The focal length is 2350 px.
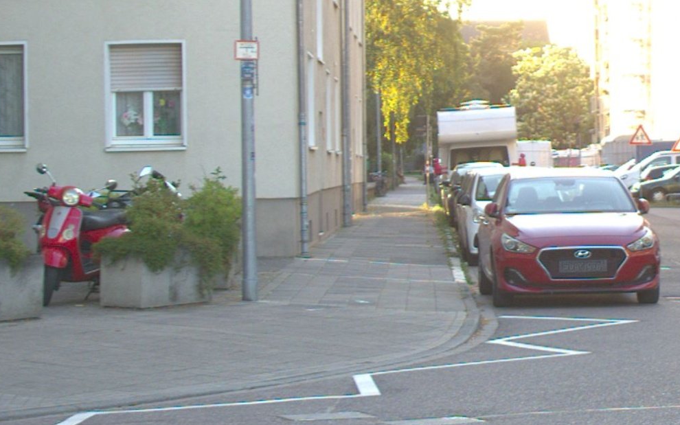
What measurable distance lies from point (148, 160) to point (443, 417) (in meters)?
19.7

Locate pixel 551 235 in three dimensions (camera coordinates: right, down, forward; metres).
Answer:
(2.25, 0.24, 24.94)

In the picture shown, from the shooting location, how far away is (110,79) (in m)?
34.5

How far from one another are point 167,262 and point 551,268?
4.19 metres

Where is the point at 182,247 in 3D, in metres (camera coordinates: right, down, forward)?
(-1.55, 0.34, 23.25)

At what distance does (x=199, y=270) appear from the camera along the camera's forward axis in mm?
23325

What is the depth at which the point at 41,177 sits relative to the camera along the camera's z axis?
1363 inches

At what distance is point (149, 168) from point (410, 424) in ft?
65.9

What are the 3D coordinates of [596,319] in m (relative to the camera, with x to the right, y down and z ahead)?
(2.72, 1.13, 24.94)

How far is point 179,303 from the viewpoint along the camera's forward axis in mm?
23163

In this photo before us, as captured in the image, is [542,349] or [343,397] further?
[542,349]

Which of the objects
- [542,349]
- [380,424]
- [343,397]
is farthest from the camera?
[542,349]

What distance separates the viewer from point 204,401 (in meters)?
17.3

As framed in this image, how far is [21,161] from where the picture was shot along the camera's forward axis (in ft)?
115

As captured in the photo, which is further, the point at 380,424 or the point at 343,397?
the point at 343,397

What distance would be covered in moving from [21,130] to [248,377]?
16.9 m

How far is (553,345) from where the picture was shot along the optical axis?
852 inches

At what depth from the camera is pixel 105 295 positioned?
23780 mm

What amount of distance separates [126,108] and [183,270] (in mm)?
11871

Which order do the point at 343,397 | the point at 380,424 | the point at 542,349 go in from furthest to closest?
the point at 542,349 → the point at 343,397 → the point at 380,424

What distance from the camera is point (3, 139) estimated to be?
35.0m

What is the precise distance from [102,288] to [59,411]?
713 cm
